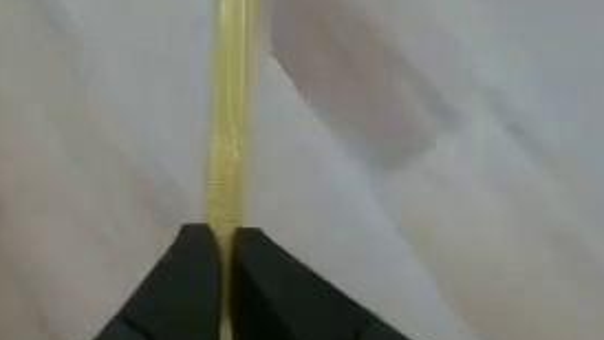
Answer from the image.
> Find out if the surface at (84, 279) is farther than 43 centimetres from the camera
Nope
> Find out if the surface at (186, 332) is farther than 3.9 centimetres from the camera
Yep
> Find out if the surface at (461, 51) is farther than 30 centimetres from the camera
Nope
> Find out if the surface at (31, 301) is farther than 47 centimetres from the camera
Nope
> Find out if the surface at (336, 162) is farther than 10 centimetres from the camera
Yep
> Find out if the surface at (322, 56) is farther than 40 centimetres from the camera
Nope
